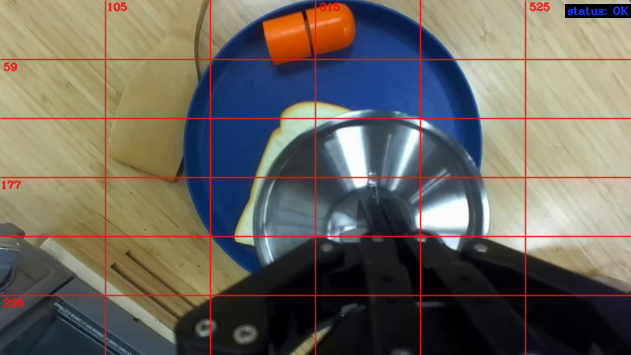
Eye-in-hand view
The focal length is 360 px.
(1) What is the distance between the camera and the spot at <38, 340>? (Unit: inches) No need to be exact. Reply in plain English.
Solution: The camera sees the spot at <38, 340> at a depth of 10 inches.
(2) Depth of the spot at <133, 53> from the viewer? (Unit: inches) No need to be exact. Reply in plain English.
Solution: The spot at <133, 53> has a depth from the camera of 12 inches.
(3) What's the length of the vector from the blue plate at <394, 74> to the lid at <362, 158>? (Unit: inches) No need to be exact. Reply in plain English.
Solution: The blue plate at <394, 74> and the lid at <362, 158> are 6 inches apart.
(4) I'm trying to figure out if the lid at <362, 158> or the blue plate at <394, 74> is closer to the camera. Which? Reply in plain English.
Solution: Between the lid at <362, 158> and the blue plate at <394, 74>, the one more in the foreground is the lid.
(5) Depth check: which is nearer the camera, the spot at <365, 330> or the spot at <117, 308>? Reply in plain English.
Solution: For the spot at <365, 330> versus the spot at <117, 308>, closer to the camera is the spot at <365, 330>.
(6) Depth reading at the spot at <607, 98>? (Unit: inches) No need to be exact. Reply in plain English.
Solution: From the viewpoint of this photo, the spot at <607, 98> is 12 inches away.
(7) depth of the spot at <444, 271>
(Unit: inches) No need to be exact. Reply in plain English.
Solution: The range from the camera to the spot at <444, 271> is 4 inches.
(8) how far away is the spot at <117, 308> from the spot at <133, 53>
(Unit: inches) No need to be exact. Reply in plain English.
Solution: The distance separating the spot at <133, 53> and the spot at <117, 308> is roughly 8 inches.
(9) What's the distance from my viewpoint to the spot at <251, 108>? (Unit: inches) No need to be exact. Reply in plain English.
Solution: Measured from the camera, the spot at <251, 108> is 12 inches away.
